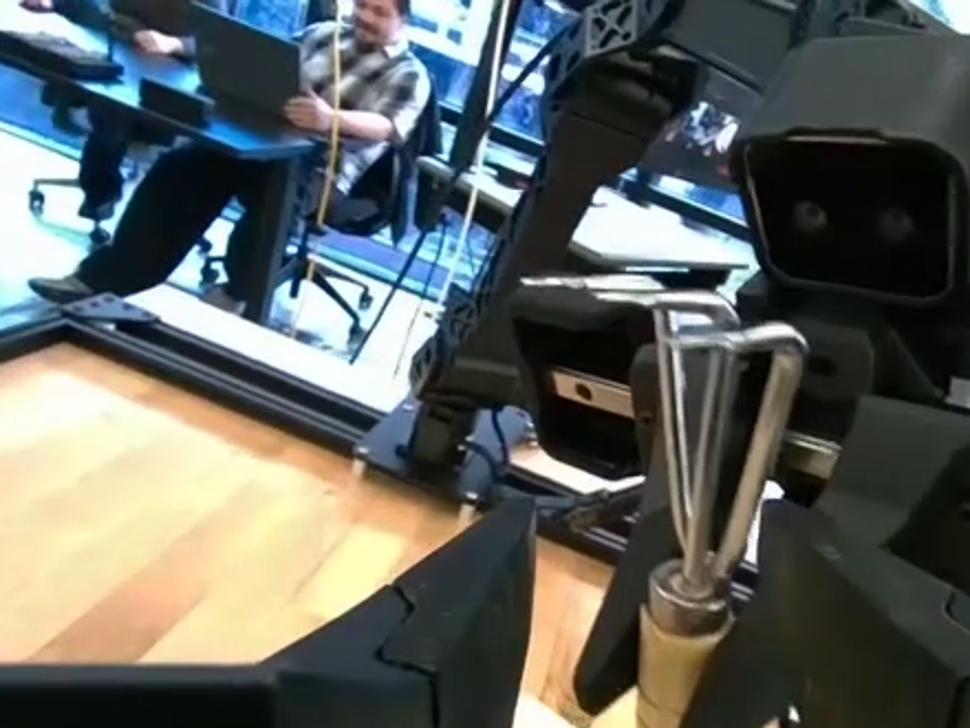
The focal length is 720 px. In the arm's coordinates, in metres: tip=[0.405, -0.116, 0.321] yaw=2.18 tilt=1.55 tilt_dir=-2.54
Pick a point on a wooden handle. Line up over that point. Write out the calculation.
Wooden handle: pixel (682, 649)
Spot straight below the gripper: below the image
Gap right in the image ≈ 0.017 m
Gap up in the image ≈ 0.004 m
Image right, in the arm's axes = (cos(yaw), sin(yaw)) = (cos(2.18), sin(2.18)) = (-0.572, 0.820)
Image up, in the arm's axes = (-sin(yaw), cos(yaw)) = (-0.820, -0.572)
Move = gap right × image right + gap up × image up = 0.017 × (-0.572, 0.820) + 0.004 × (-0.820, -0.572) = (-0.013, 0.012) m
Goal = tip + move = (0.405, -0.116) + (-0.013, 0.012) = (0.392, -0.104) m
Distance to move = √((-0.013)² + 0.012²) = 0.018 m
Lined up before the move (within 0.02 m)? 0.018 < 0.02, so yes
